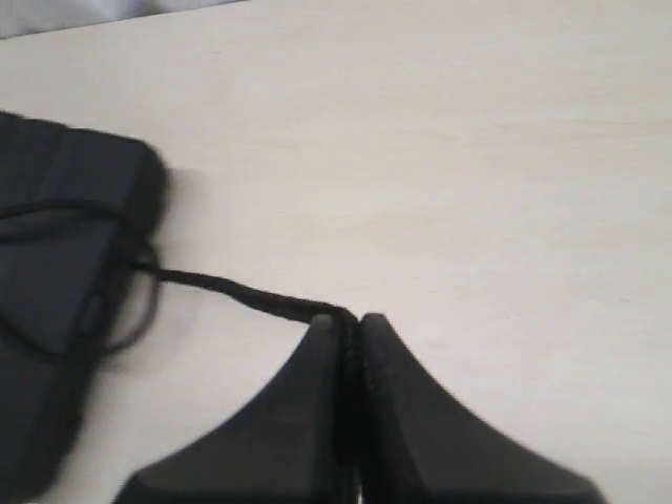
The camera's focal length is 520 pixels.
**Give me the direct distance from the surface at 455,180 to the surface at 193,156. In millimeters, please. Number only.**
234

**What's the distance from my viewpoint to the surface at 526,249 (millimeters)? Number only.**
361

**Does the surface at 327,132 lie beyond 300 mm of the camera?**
Yes

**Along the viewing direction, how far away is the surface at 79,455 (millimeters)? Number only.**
395

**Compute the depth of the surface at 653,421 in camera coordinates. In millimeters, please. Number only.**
308

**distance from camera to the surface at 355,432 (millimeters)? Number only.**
111

